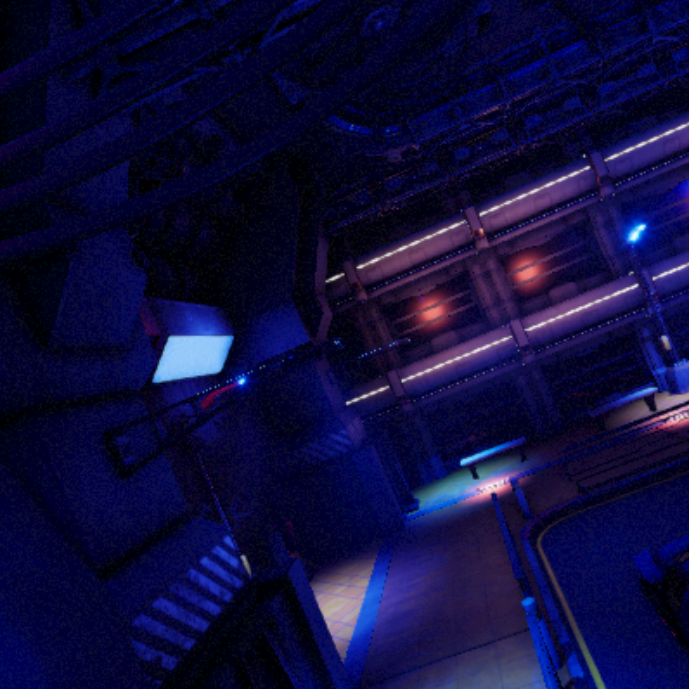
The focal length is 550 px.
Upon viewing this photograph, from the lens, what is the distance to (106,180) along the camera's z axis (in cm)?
761

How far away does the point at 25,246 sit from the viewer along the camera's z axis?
3.36m

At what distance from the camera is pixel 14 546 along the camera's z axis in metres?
4.57

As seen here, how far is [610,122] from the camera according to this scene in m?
21.0

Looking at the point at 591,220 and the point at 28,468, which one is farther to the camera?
the point at 591,220

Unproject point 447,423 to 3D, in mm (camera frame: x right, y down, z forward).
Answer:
(4298, 3254, 22245)

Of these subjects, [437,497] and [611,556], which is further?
[437,497]

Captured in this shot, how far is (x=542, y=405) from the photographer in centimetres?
2124

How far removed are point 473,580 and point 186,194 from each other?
36.3ft

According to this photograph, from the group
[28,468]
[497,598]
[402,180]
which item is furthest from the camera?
[402,180]

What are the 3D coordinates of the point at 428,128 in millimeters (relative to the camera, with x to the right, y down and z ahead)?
(2225, -5508, 14309)

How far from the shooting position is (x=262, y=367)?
22.5 ft

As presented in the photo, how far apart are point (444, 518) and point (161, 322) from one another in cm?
992

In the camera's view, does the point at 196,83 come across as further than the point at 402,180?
No

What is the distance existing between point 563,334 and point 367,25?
13445mm

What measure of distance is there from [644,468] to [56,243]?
1443cm

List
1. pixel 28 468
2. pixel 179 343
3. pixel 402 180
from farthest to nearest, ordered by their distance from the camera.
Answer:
pixel 402 180
pixel 179 343
pixel 28 468

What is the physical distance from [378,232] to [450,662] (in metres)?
16.8

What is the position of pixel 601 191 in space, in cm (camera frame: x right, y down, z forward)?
(960, -565, 1997)

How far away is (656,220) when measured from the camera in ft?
67.9

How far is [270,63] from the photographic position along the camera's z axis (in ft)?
9.71

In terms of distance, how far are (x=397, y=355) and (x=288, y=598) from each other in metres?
14.5

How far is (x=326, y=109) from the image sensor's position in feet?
9.98
